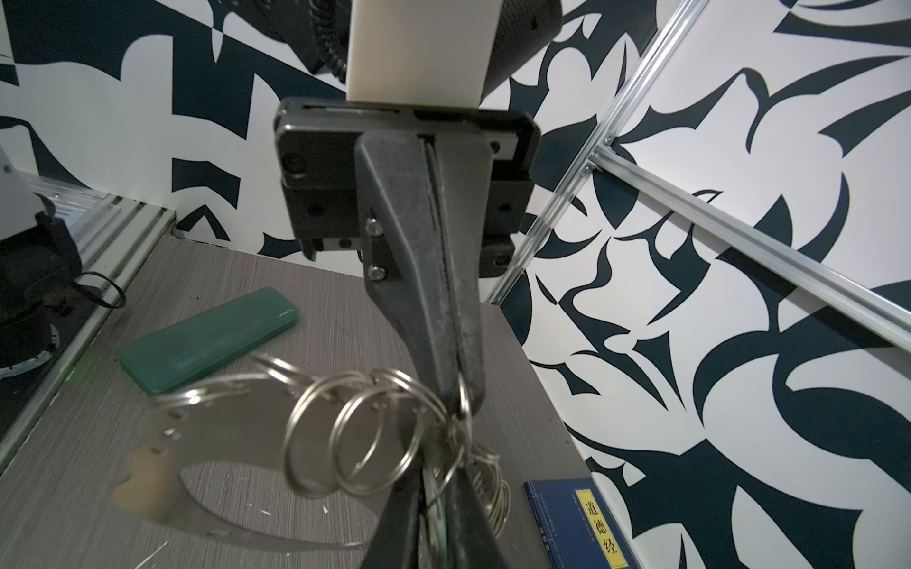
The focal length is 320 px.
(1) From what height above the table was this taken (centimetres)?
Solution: ~39.1 cm
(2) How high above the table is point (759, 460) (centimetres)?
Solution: ~20.5 cm
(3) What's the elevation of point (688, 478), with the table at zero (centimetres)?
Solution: ~11.6 cm
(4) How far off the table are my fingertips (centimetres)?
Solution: ~30.5 cm
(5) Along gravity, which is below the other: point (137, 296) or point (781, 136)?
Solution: point (137, 296)
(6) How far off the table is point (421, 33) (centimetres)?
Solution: ~39.5 cm
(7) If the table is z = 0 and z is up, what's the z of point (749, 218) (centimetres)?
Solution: ~42.0 cm
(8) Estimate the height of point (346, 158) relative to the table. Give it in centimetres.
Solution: ~35.5 cm
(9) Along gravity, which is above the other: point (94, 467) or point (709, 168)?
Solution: point (709, 168)
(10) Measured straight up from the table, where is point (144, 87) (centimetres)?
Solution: ~18.5 cm
